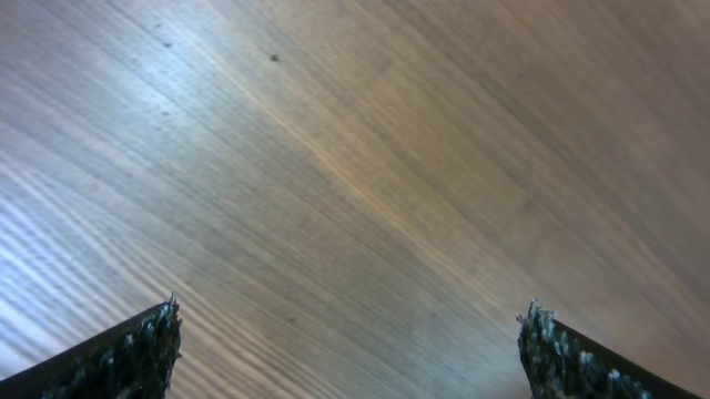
As far as I can tell, the surface at (x=288, y=24) is 259mm from the camera.
The camera depth at the surface at (x=389, y=79) is 278mm.
The distance between the lens and the surface at (x=74, y=31) is 229mm.
From the lens, the surface at (x=492, y=181) is about 300mm away.
In camera coordinates, the surface at (x=137, y=48) has a depth of 237mm.
In this photo, of the surface at (x=227, y=351) and the surface at (x=547, y=137), the one closer to the camera is the surface at (x=227, y=351).
The actual distance between the surface at (x=547, y=137) and the surface at (x=389, y=79) is close to 150mm.
